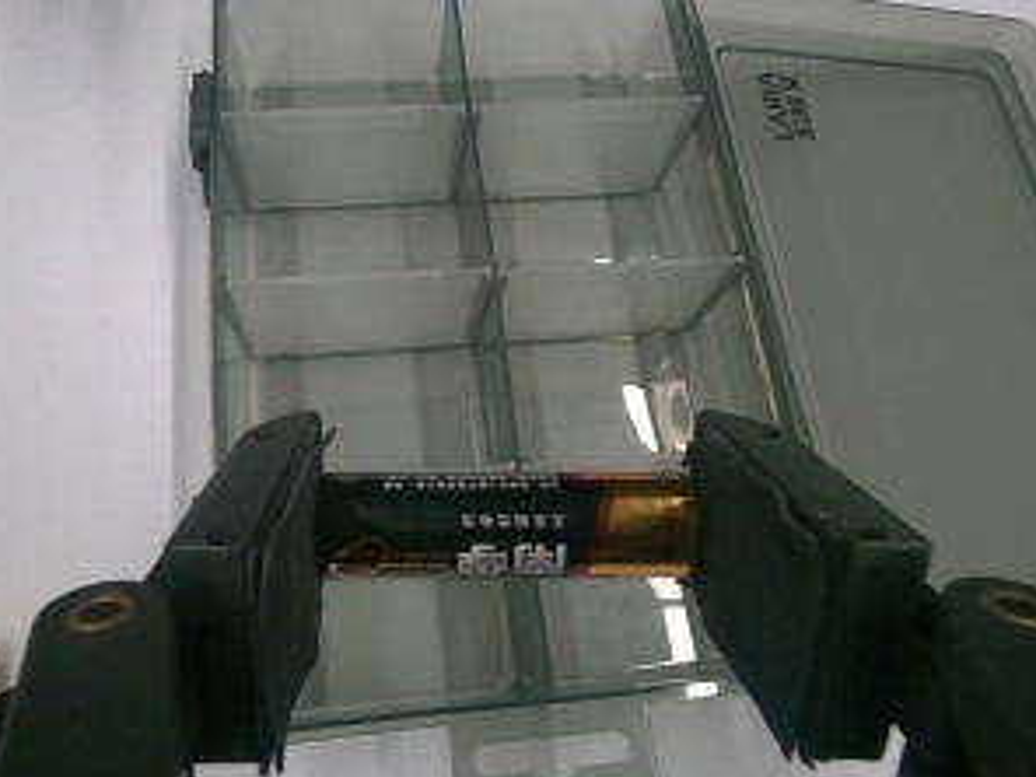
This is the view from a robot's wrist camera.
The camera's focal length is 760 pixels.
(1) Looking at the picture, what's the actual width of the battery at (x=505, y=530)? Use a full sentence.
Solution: To fit around the battery at (x=505, y=530), the fingers should spread 0.4 inches.
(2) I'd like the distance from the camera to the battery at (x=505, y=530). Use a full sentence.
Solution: The battery at (x=505, y=530) has a depth from the camera of 3.3 inches.
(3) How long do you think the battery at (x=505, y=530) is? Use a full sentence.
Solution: The real-world length of the battery at (x=505, y=530) comes to approximately 1.6 inches.
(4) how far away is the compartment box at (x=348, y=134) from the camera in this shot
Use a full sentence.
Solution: The z-distance from the camera to the compartment box at (x=348, y=134) is 7.9 inches.
